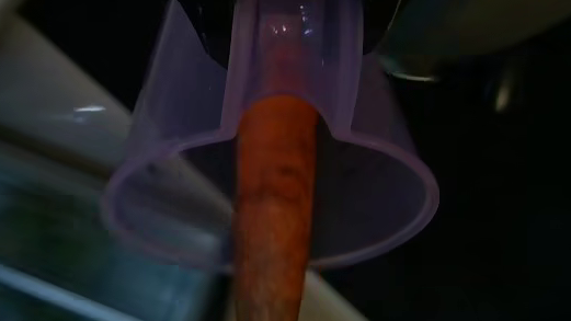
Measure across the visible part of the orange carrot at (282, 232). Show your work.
Actual size ≈ 1.7 cm
Opposite edges: (234, 230), (310, 234)
Size in the image = √((310 − 234)² + (234 − 230)²) = 76 px
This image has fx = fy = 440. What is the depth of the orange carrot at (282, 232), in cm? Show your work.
Depth = focal length × actual size ÷ size in the image = 440 × 1.7 ÷ 76 = 9.8 cm
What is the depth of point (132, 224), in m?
0.133
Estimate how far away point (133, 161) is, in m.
0.097
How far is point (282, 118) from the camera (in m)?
0.088
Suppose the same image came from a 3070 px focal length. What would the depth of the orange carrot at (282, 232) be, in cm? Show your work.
Depth = focal length × actual size ÷ size in the image = 3070 × 1.7 ÷ 76 = 68.7 cm
